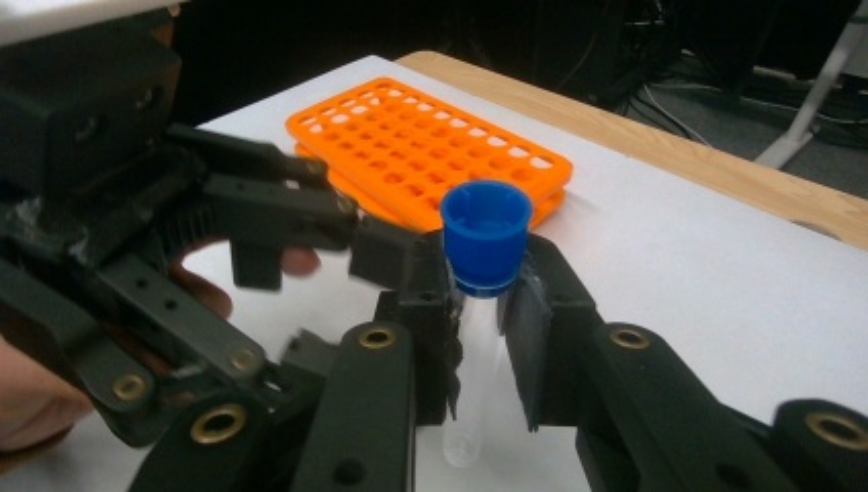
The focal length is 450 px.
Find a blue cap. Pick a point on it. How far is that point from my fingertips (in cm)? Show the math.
Where the fingertips would meet: at (468, 271), depth ≈ 11.2 cm
Blue cap: at (486, 210), depth ≈ 7.9 cm
Ahead = object depth − fingertip depth = 7.9 − 11.2 = -3.3 cm
Right of the fingertips ≈ 0.1 cm
Down from the fingertips ≈ -1.3 cm
Straight-line distance = √(ahead² + right² + down²) = √((-3.3)² + 0.1² + (-1.3)²) = 3.5 cm
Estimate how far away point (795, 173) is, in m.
1.344
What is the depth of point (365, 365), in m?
0.063
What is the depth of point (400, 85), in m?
0.447
